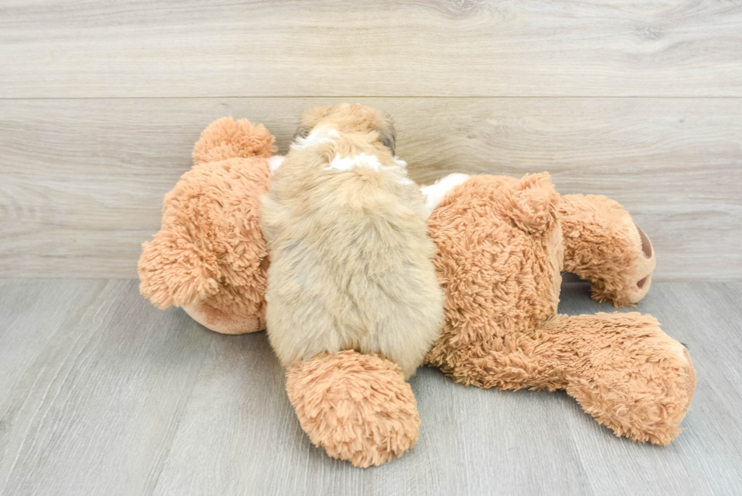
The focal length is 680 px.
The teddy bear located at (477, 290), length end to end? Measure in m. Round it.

approx. 0.48m

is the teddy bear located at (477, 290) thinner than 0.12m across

no

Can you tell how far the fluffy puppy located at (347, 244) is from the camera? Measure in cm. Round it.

approx. 53cm

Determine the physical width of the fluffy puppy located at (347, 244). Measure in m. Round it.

approx. 0.13m

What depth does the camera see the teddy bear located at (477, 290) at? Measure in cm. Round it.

approx. 58cm

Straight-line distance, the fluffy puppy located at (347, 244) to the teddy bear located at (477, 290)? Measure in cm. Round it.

approx. 13cm

